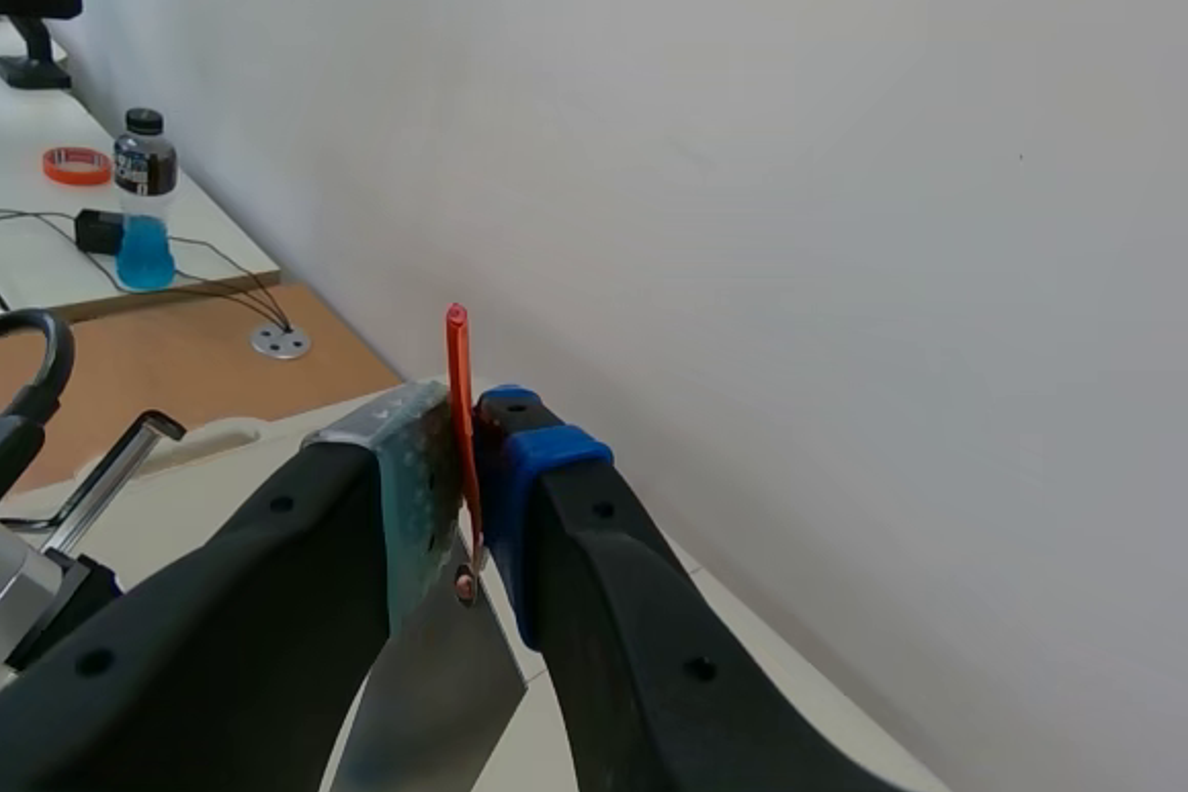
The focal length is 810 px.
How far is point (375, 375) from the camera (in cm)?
102.3
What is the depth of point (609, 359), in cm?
79.3
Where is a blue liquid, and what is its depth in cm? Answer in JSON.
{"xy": [144, 256], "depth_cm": 101.2}
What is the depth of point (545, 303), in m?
0.830
